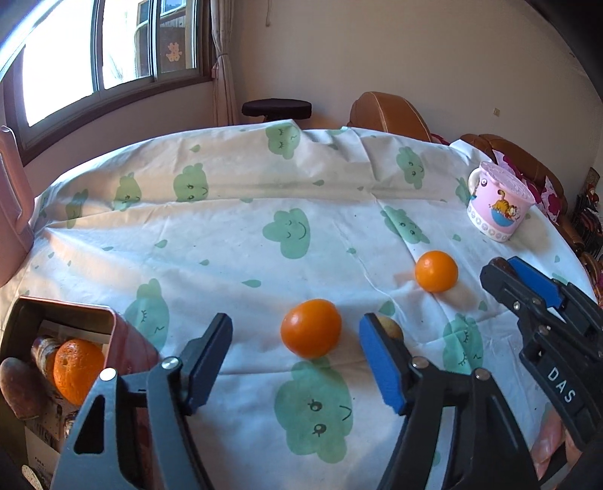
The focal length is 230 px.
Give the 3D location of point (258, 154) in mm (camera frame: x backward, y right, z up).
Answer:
(-250, -43, 122)

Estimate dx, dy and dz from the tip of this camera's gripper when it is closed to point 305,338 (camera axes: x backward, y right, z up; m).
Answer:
(0.011, 0.006, -0.009)

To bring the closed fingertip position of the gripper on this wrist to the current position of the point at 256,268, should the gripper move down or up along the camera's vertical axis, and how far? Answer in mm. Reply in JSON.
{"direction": "up", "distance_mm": 26}

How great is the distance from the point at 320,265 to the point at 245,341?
0.277ft

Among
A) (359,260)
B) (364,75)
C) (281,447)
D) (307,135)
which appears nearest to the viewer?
(281,447)

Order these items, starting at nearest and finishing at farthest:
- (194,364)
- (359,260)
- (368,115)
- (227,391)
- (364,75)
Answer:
(194,364)
(227,391)
(359,260)
(368,115)
(364,75)

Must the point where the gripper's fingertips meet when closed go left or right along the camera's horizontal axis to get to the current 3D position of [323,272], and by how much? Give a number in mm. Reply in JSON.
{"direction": "right", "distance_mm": 22}

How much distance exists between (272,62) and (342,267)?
2397 mm

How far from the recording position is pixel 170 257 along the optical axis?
18.1cm

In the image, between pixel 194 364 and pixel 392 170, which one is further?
pixel 392 170

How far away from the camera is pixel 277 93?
1859 millimetres

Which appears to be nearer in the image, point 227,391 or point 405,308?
point 227,391

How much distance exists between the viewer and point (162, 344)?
129 mm

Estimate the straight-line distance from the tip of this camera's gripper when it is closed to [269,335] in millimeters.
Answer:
24

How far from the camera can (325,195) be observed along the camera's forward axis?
0.839 ft

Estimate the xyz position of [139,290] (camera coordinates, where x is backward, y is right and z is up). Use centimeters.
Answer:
(-15.2, -12.4, -2.6)

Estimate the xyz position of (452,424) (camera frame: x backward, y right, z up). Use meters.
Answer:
(-0.094, 0.103, -0.109)

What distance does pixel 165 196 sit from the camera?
23.5 cm

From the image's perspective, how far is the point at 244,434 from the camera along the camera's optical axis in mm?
97

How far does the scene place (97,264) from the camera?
6.41 inches

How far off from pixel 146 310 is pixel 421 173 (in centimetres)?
35.1

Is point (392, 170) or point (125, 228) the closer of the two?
point (125, 228)

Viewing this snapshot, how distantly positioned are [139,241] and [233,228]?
99 millimetres

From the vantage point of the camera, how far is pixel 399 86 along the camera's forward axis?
1.586 metres

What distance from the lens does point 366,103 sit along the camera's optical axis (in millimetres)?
1186

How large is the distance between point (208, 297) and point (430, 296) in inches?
6.88

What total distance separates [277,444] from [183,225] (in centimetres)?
20.4
